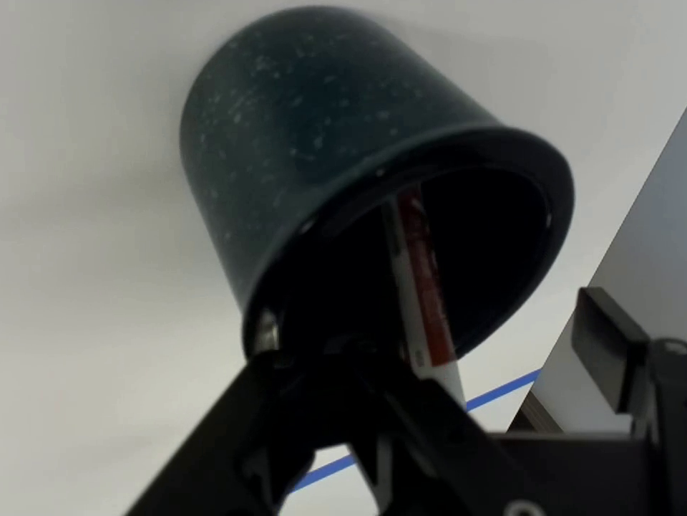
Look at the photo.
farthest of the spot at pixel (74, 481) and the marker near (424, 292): The spot at pixel (74, 481).
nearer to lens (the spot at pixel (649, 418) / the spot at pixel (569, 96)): The spot at pixel (649, 418).
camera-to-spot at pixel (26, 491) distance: 283 mm.
